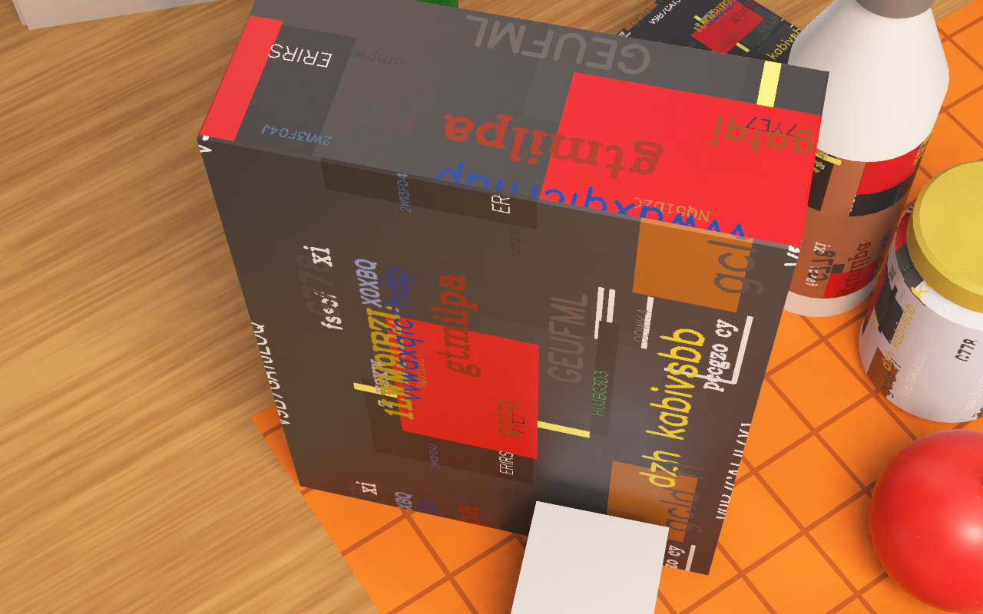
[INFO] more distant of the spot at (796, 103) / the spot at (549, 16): the spot at (549, 16)
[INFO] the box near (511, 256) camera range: 42.8 centimeters
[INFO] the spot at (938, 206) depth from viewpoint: 55.5 centimeters
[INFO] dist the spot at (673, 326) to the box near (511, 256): 5.2 centimeters
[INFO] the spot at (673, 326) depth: 43.9 centimeters
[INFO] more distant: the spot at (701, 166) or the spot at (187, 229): the spot at (187, 229)
